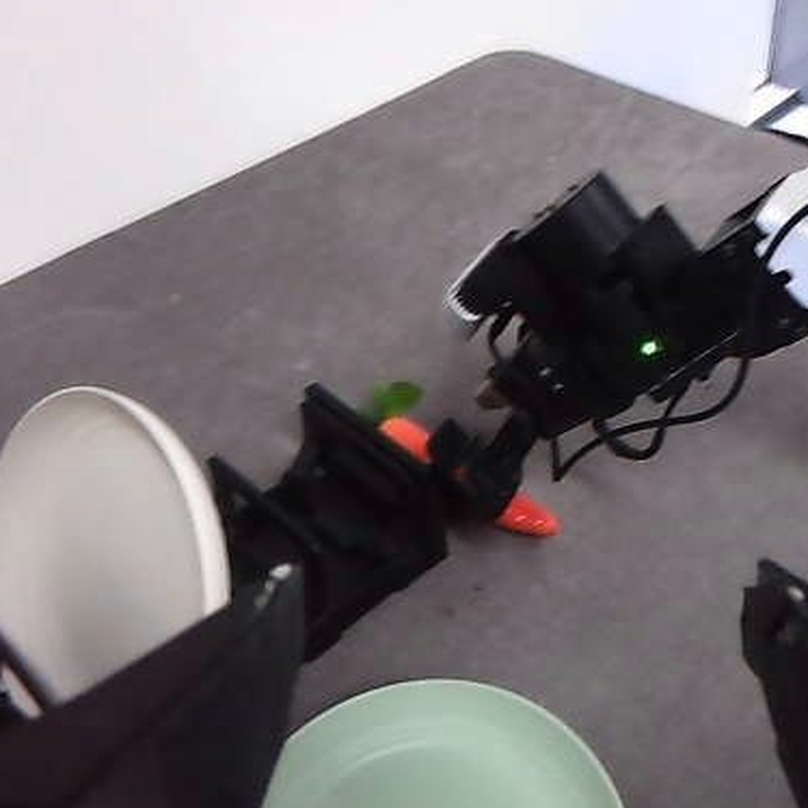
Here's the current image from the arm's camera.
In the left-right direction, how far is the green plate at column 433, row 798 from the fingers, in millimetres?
49 mm to the left
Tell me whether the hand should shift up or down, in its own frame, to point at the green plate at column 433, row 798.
down
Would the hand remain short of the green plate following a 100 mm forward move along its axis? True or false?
true
